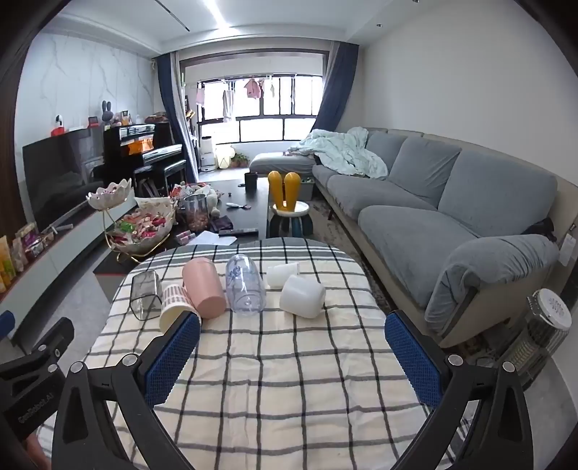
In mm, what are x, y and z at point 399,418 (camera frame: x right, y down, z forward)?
(143, 227, 208)

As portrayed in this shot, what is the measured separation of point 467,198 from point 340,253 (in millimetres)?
987

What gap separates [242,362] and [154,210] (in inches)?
30.69

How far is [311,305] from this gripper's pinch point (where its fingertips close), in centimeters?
23.7

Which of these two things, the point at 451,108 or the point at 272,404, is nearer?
the point at 272,404

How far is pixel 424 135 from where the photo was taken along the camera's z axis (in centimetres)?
157.5

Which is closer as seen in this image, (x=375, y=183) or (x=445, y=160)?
(x=445, y=160)

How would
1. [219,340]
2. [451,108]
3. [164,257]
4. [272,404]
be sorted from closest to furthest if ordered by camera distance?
[272,404], [219,340], [164,257], [451,108]

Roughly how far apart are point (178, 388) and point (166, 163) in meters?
2.839

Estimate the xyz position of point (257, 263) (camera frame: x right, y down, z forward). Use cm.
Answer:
(-8.2, 3.5, 52.5)

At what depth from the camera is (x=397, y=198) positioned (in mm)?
1282

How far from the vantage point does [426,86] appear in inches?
53.66

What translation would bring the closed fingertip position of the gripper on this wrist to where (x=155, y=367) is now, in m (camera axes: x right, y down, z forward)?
(-0.049, 0.005, -0.071)

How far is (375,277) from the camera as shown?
1183 mm

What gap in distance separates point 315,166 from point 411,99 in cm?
132.3

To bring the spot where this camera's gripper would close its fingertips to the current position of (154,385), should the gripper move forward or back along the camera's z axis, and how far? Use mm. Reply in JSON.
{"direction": "back", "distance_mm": 74}

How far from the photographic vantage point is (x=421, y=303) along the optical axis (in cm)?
63.6

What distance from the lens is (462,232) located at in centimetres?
87.7

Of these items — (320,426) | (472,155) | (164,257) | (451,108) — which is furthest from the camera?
(451,108)

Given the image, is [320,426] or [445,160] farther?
[445,160]

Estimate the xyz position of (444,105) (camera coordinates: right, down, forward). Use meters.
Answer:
(1.266, -1.192, 1.225)

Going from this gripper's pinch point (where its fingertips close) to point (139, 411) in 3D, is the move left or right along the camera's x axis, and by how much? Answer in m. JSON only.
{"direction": "left", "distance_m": 0.043}

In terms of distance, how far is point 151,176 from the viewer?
217.0 cm

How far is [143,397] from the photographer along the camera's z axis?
0.043 metres

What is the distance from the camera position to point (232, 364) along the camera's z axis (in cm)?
29.6

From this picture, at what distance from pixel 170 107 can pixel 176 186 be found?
2548mm

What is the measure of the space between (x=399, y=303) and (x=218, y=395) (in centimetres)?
78.0
